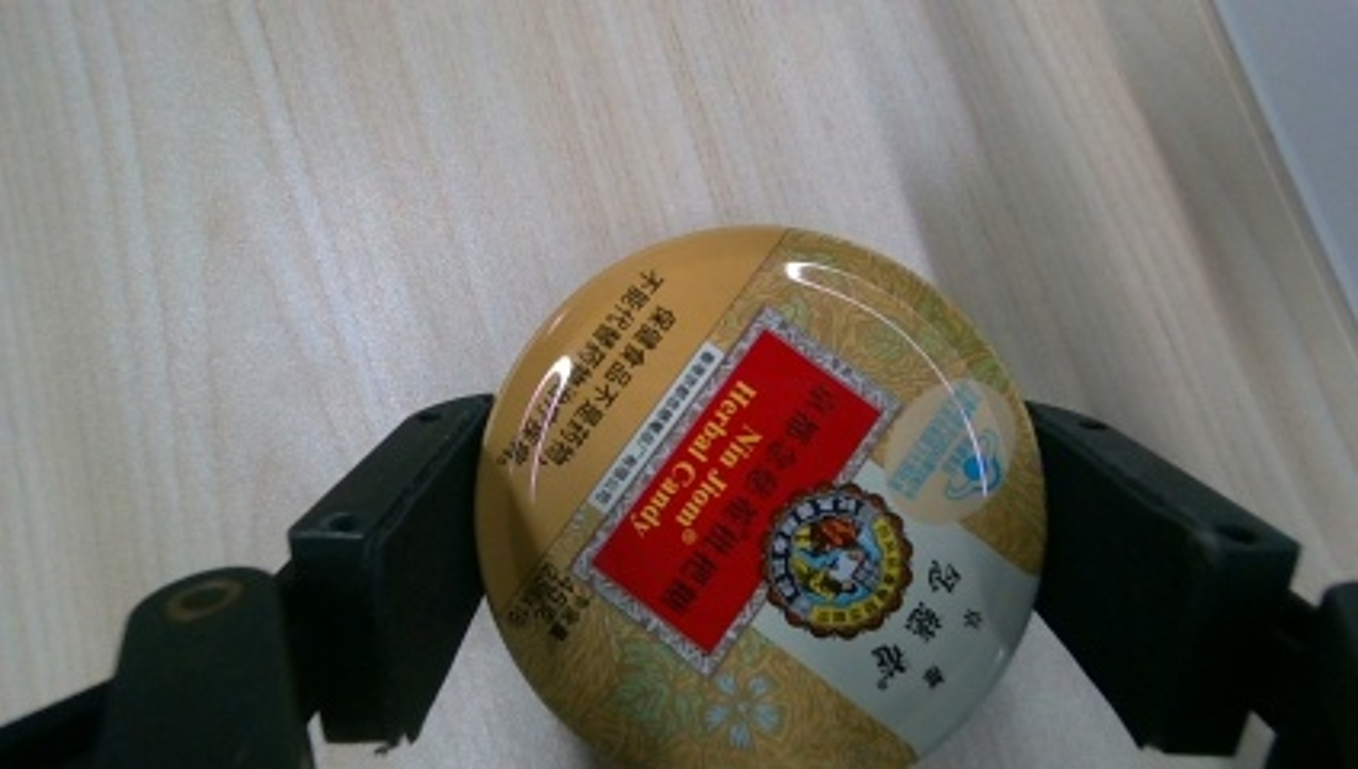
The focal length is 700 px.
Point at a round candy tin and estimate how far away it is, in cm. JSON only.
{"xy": [760, 517], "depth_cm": 8.5}
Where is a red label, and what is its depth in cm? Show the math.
Position in the image: (770, 440)
Opposite edges: (650, 607), (823, 373)
Size in the image = sqrt((823 - 650)^2 + (607 - 373)^2) = 291 px
True size ≈ 3.6 cm
Distance from the camera = focal length * true size / size in the image = 700 * 3.6 / 291 = 8.7 cm
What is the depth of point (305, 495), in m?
0.11
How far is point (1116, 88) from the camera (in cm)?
11.8
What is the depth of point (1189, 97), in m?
0.12
